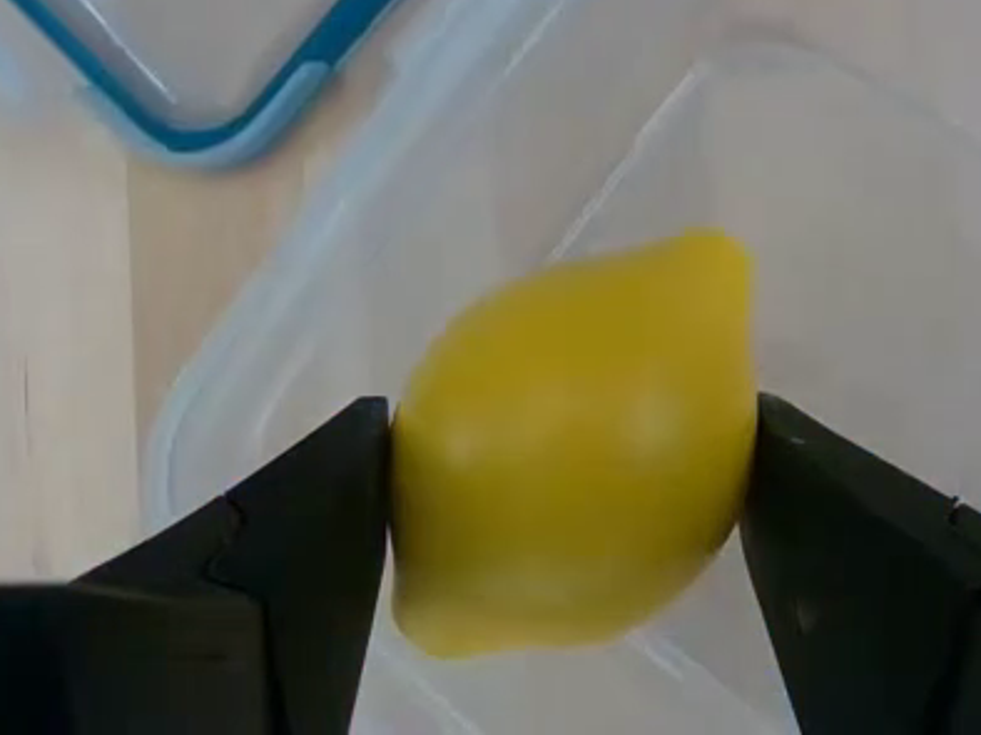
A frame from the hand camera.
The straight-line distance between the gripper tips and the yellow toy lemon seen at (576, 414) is 0.03 meters.
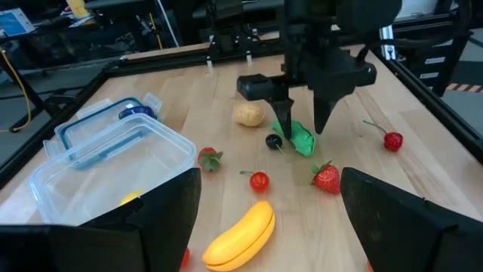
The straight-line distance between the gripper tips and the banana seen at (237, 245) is 0.16 meters.
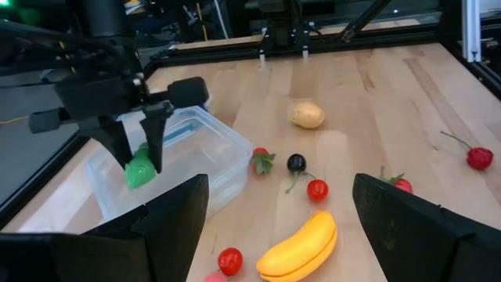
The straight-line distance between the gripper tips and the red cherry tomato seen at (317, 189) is 0.20 meters.
